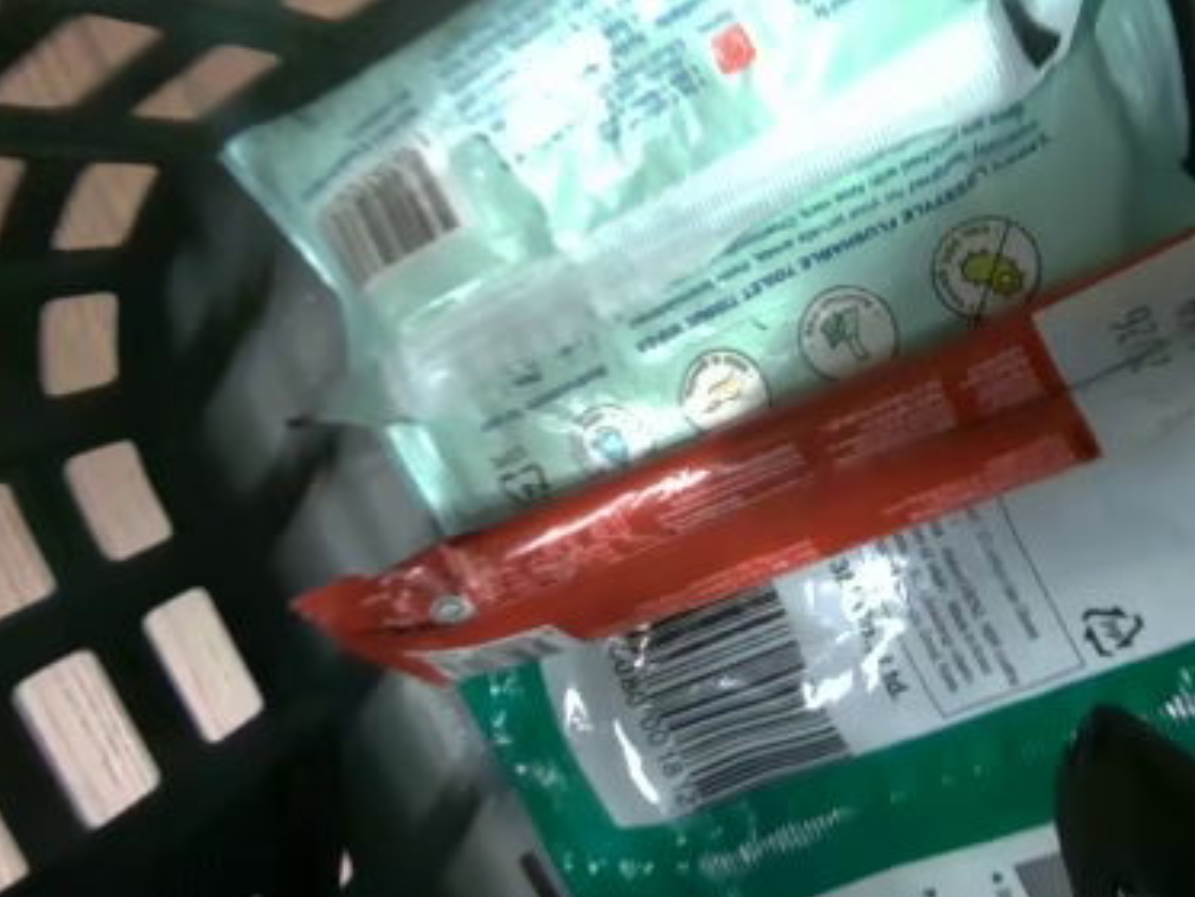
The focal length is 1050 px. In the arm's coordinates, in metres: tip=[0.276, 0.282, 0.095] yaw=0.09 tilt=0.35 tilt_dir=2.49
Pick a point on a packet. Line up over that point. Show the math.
Packet: at (591, 213)
Spot straight below the gripper: (783, 563)
Gap right in the image ≈ -0.028 m
Gap up in the image ≈ 0.047 m
Image right, in the arm's axes = (cos(yaw), sin(yaw)) = (cos(0.09), sin(0.09)) = (0.996, 0.090)
Image up, in the arm's axes = (-sin(yaw), cos(yaw)) = (-0.090, 0.996)
Move = gap right * image right + gap up * image up = -0.028 * (0.996, 0.090) + 0.047 * (-0.090, 0.996) = (-0.032, 0.044) m
New position = tip + move = (0.276, 0.282) + (-0.032, 0.044) = (0.244, 0.326) m
Distance to move = sqrt((-0.032)^2 + 0.044^2) = 0.054 m
Lined up already (within 0.02 m)? 0.054 >= 0.02, so no
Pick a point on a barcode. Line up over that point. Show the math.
Barcode: at (389, 216)
Spot straight below the gripper: (783, 563)
Gap right in the image ≈ -0.059 m
Gap up in the image ≈ 0.046 m
Image right, in the arm's axes = (cos(yaw), sin(yaw)) = (cos(0.09), sin(0.09)) = (0.996, 0.090)
Image up, in the arm's axes = (-sin(yaw), cos(yaw)) = (-0.090, 0.996)
Move = gap right * image right + gap up * image up = -0.059 * (0.996, 0.090) + 0.046 * (-0.090, 0.996) = (-0.063, 0.041) m
New position = tip + move = (0.276, 0.282) + (-0.063, 0.041) = (0.213, 0.323) m
Distance to move = sqrt((-0.063)^2 + 0.041^2) = 0.075 m
Lined up already (within 0.02 m)? 0.075 >= 0.02, so no
